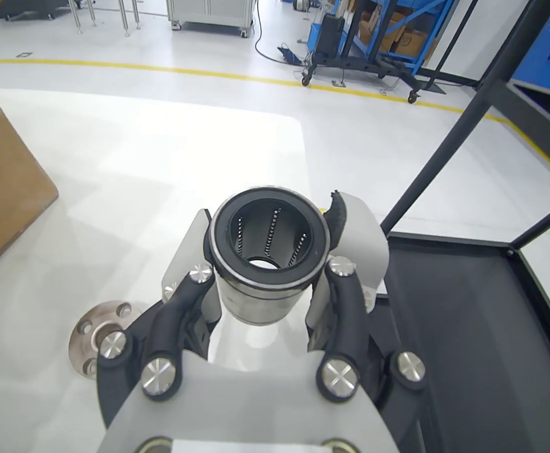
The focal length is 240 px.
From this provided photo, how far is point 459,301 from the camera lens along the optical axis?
51.8 cm

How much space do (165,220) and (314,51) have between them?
2413 mm

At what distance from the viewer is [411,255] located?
0.57 m

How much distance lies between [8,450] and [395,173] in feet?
5.38

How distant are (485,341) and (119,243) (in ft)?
2.14

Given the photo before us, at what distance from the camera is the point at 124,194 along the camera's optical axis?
27.7 centimetres

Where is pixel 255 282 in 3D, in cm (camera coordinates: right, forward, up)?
(-0.8, 9.0, -2.1)

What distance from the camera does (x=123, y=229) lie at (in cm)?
25.1

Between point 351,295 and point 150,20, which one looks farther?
point 150,20

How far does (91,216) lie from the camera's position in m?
0.25

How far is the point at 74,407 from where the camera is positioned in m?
0.16

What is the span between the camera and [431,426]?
374mm

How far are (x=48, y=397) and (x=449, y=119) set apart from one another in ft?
8.91

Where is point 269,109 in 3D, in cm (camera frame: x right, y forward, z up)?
(-5.9, 166.9, 83.6)

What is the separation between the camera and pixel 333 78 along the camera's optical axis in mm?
2174

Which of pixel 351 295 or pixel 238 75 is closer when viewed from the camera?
pixel 351 295

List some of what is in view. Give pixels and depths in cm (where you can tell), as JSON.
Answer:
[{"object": "black metal cart", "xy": [473, 332], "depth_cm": 48.1}, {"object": "metal linear bearing", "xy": [267, 253], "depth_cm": 14.5}, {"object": "round metal flange", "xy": [96, 338]}]
